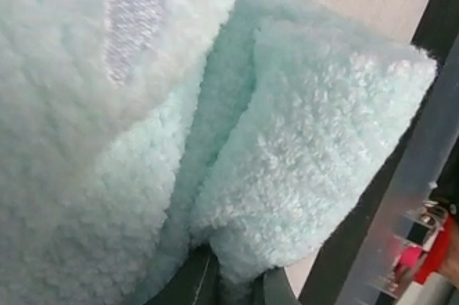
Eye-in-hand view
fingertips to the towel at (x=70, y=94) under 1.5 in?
No

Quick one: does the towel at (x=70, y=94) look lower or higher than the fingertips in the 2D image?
Higher

